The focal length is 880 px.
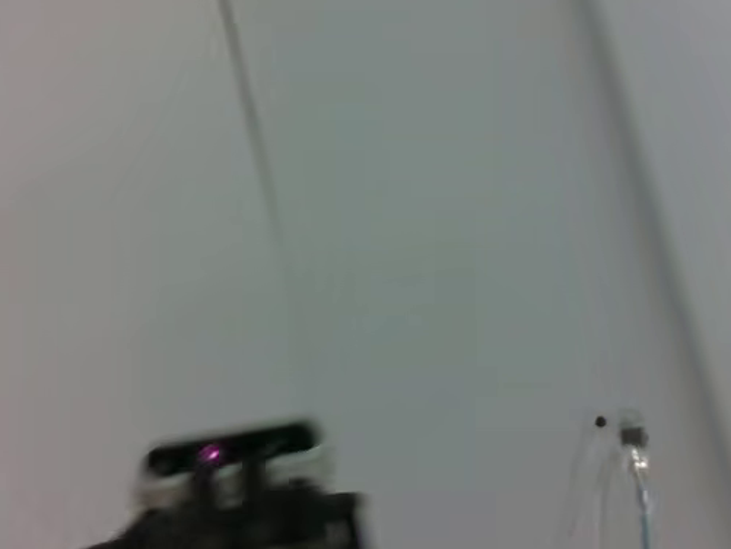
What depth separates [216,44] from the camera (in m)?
0.836

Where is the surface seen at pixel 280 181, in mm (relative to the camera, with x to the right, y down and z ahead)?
(-80, -87, 835)

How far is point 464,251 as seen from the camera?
2.768 feet

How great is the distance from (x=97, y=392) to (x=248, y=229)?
20.0cm

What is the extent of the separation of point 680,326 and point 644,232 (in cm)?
9.5

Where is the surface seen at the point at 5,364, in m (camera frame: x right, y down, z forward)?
(-0.323, 0.081, 0.809)

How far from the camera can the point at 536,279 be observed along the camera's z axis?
847 mm

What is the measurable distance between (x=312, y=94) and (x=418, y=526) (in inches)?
16.34

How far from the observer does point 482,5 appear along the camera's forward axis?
847 millimetres

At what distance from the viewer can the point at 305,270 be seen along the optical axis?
83.2 cm

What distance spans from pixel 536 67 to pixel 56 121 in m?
0.453

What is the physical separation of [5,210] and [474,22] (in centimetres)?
47.0

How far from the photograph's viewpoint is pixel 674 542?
0.828m

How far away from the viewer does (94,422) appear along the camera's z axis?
0.807 m

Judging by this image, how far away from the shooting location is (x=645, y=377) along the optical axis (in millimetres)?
844

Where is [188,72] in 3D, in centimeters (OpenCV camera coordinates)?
(-16.4, -18.8, 83.5)

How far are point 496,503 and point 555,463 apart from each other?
67mm

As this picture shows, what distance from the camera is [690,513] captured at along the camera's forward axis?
0.832 metres
